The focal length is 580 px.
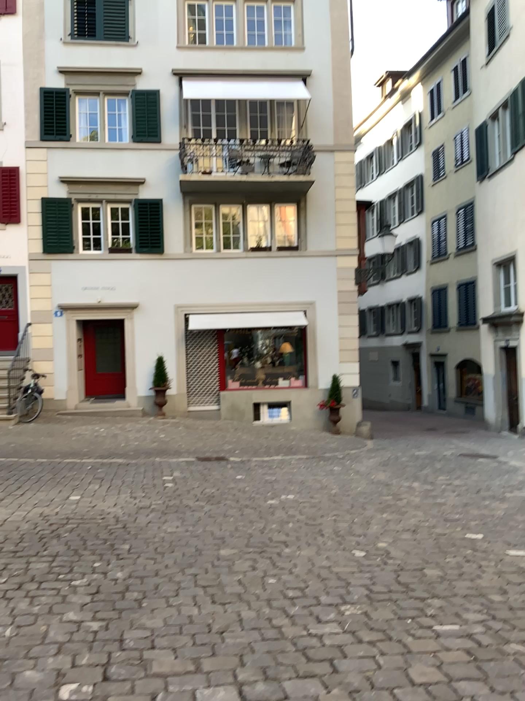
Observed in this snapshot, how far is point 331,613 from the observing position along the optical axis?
2984mm

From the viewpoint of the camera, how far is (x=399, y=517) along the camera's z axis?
15.5 feet

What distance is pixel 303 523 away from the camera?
462 centimetres

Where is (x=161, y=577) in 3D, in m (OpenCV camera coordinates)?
(-0.59, 1.39, 3.46)

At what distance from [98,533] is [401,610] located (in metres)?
2.32

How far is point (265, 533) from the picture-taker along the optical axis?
14.2ft

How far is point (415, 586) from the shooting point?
3.36m

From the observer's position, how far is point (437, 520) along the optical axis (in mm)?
4652

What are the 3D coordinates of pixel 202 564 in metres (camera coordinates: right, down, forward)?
(-0.37, 1.40, 3.69)

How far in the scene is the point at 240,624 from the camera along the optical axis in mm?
2859

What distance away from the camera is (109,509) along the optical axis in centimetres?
499

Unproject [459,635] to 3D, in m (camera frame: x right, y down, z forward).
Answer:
(0.94, 1.39, 2.76)

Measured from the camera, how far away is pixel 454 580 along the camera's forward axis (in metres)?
3.45

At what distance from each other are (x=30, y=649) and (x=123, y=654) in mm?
428
